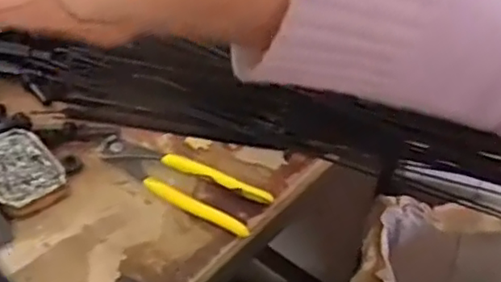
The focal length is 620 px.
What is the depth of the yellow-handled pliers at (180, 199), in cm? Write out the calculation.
Opposite edges: (99, 155), (246, 224)
Real size across the line of sight ≈ 14.7 cm
Size in the image = √((246 - 99)² + (224 - 155)²) = 162 px
Depth = focal length × real size / size in the image = 620 × 14.7 / 162 = 56.3 cm
